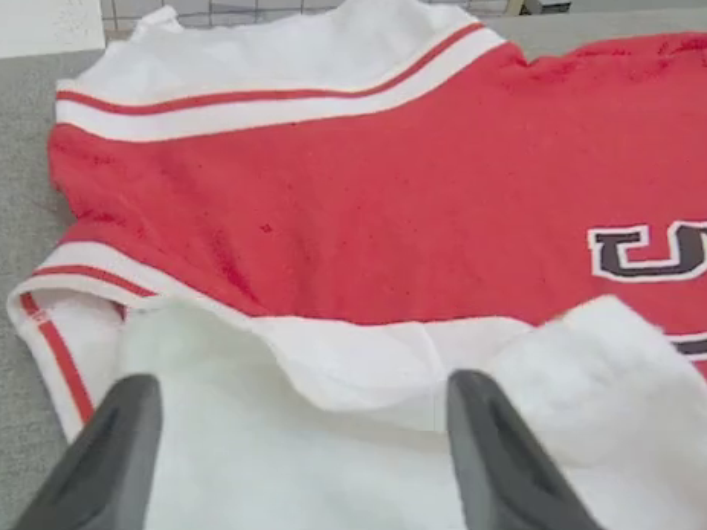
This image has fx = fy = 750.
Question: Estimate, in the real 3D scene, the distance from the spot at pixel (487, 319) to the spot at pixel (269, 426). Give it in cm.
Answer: They're about 6.4 cm apart.

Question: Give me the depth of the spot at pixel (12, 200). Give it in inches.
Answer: The spot at pixel (12, 200) sits about 8.4 in away.

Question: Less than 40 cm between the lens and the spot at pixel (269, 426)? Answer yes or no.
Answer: Yes.

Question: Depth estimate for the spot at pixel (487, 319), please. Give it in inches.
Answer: The depth is 7.6 in.

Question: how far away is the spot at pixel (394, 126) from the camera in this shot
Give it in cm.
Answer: I'd estimate 25.2 cm.

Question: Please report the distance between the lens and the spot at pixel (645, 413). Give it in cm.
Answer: Looks like 16.1 cm.

